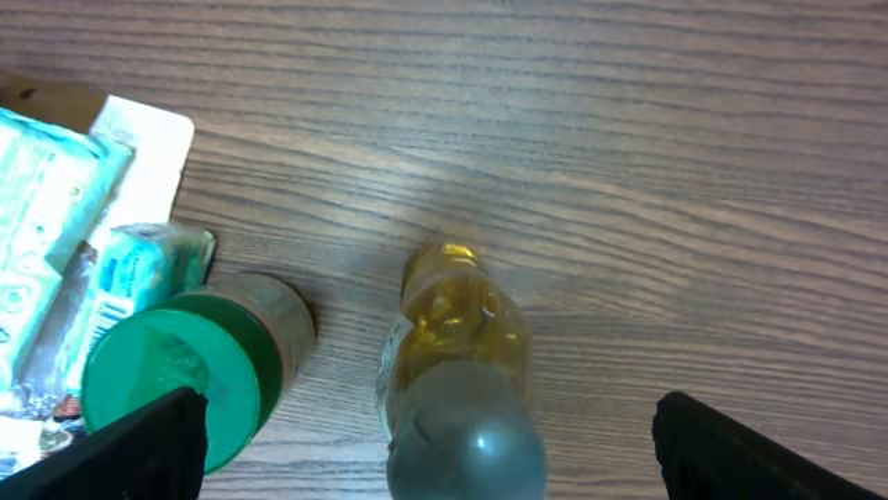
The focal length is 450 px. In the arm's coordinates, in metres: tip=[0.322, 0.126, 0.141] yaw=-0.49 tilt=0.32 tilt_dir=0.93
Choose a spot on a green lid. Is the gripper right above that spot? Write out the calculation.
Green lid: at (196, 342)
Going straight down, the gripper lands at: (427, 282)
Offset right in the image ≈ -0.084 m
Offset up in the image ≈ -0.008 m
Image right, in the arm's axes = (cos(yaw), sin(yaw)) = (cos(-0.49), sin(-0.49)) = (0.882, -0.471)
Image up, in the arm's axes = (-sin(yaw), cos(yaw)) = (0.471, 0.882)
Move = offset right * image right + offset up * image up = -0.084 * (0.882, -0.471) + (-0.008) * (0.471, 0.882) = (-0.078, 0.033) m
New position = tip + move = (0.322, 0.126) + (-0.078, 0.033) = (0.244, 0.159) m
Length of the move = sqrt((-0.078)^2 + 0.033^2) = 0.085 m
Lined up (within 0.02 m)? 0.085 >= 0.02, so no
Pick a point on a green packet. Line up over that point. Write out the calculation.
Green packet: at (156, 256)
Going straight down, the gripper lands at: (427, 282)
Offset right in the image ≈ -0.118 m
Offset up in the image ≈ 0.019 m
Image right, in the arm's axes = (cos(yaw), sin(yaw)) = (cos(-0.49), sin(-0.49)) = (0.882, -0.471)
Image up, in the arm's axes = (-sin(yaw), cos(yaw)) = (0.471, 0.882)
Move = offset right * image right + offset up * image up = -0.118 * (0.882, -0.471) + 0.019 * (0.471, 0.882) = (-0.095, 0.072) m
New position = tip + move = (0.322, 0.126) + (-0.095, 0.072) = (0.227, 0.198) m
Length of the move = sqrt((-0.095)^2 + 0.072^2) = 0.119 m
Lined up before moving (within 0.02 m)? 0.119 >= 0.02, so no
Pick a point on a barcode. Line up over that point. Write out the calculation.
Barcode: at (108, 310)
Going straight down, the gripper lands at: (427, 282)
Offset right in the image ≈ -0.136 m
Offset up in the image ≈ -0.004 m
Image right, in the arm's axes = (cos(yaw), sin(yaw)) = (cos(-0.49), sin(-0.49)) = (0.882, -0.471)
Image up, in the arm's axes = (-sin(yaw), cos(yaw)) = (0.471, 0.882)
Move = offset right * image right + offset up * image up = -0.136 * (0.882, -0.471) + (-0.004) * (0.471, 0.882) = (-0.122, 0.061) m
New position = tip + move = (0.322, 0.126) + (-0.122, 0.061) = (0.200, 0.187) m
Length of the move = sqrt((-0.122)^2 + 0.061^2) = 0.136 m
Lined up before moving (within 0.02 m)? 0.136 >= 0.02, so no
